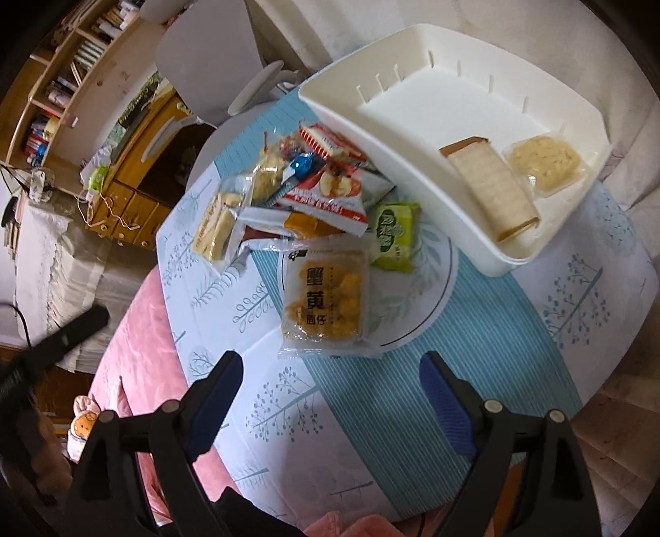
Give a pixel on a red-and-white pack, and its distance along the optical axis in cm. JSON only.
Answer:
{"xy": [330, 198], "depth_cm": 21.9}

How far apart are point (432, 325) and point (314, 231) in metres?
0.14

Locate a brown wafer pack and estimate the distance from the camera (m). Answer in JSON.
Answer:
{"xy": [488, 186], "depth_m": 0.207}

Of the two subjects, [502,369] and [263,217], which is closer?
[502,369]

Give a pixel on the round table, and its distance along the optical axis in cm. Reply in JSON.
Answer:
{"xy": [412, 413], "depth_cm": 21.3}

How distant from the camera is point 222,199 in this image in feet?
1.07

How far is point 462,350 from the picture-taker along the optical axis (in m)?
0.21

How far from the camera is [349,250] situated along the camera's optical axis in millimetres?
230

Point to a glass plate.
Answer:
[429, 298]

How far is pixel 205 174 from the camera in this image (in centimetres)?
43.6

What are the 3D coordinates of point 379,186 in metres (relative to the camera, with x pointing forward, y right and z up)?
(0.248, 0.050, 0.104)

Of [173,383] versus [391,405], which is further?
[173,383]

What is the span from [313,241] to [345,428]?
19.8 centimetres

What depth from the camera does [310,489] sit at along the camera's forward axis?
0.23 metres

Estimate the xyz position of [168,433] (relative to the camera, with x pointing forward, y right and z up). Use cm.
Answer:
(5.7, -5.2, -4.7)

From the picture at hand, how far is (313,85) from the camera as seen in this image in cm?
24.8

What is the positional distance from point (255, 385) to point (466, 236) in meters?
0.28

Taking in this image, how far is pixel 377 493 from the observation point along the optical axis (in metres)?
0.20

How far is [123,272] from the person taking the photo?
1.09m

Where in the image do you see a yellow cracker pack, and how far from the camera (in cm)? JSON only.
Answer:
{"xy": [325, 301], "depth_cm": 22.5}

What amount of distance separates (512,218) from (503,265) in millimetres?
80

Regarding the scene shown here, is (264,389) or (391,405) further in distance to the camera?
(264,389)

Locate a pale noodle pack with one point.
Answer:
(544, 161)
